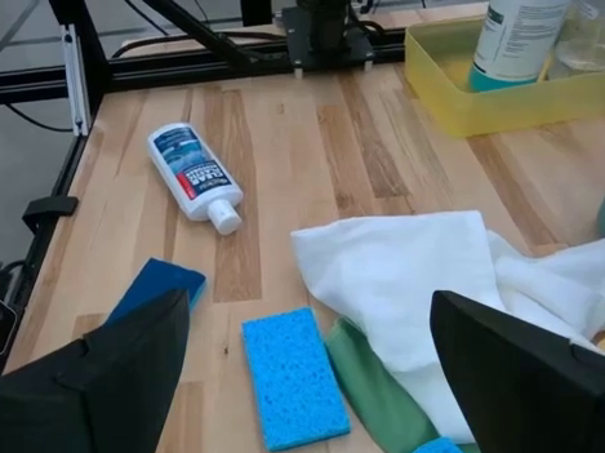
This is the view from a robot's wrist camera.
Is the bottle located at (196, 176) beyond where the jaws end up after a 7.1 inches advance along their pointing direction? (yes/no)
yes

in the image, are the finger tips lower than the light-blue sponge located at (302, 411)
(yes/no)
no

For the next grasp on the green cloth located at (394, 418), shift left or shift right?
right

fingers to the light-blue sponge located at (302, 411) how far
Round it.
~9 inches

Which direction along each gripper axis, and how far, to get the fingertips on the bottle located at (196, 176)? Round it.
4 inches left, 2 inches down and 14 inches forward

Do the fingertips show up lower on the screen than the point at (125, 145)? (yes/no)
yes

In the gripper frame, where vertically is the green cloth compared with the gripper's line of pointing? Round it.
7 inches down

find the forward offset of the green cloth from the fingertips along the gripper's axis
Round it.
~6 inches

